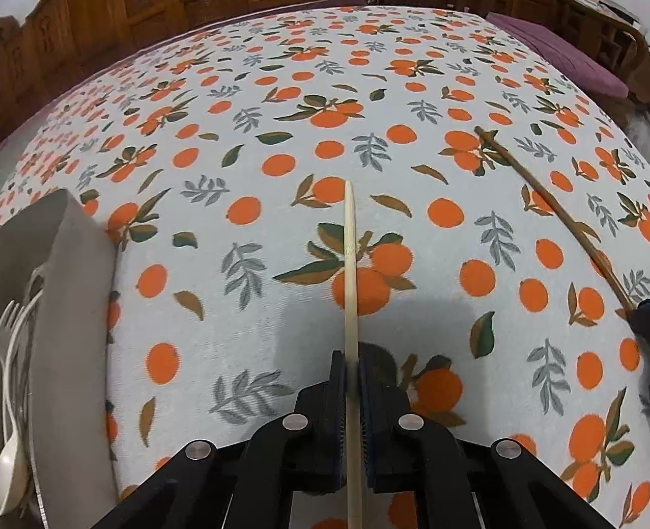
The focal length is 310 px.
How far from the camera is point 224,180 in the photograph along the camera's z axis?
19.3 centimetres

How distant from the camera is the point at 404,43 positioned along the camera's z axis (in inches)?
11.94

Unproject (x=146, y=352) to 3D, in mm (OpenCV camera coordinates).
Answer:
(-94, 44, 140)

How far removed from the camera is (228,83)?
0.27 m

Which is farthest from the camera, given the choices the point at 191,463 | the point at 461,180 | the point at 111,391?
the point at 461,180

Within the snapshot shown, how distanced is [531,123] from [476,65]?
116 mm

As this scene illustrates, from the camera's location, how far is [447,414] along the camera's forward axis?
0.12m

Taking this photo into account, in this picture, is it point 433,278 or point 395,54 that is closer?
point 433,278

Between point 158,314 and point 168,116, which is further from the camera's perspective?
point 168,116

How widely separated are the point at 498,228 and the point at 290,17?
0.48 m

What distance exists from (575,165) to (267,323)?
0.26 metres

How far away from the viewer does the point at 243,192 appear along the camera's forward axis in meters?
0.19

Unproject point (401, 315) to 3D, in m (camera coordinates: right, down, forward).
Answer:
(0.035, 0.023, 0.139)

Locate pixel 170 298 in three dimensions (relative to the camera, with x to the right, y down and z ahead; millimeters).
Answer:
(-83, 17, 154)

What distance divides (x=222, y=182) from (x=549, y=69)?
1.475ft

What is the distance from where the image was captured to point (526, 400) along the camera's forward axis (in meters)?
0.11

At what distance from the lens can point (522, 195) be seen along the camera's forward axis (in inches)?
6.72

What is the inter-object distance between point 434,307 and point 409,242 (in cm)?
3.7

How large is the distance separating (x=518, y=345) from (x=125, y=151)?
33.2 centimetres

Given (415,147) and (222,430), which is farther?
(415,147)

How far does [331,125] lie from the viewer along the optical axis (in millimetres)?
213

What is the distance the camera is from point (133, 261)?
0.554ft

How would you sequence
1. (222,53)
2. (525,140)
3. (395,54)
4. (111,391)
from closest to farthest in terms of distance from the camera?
(111,391) < (525,140) < (395,54) < (222,53)
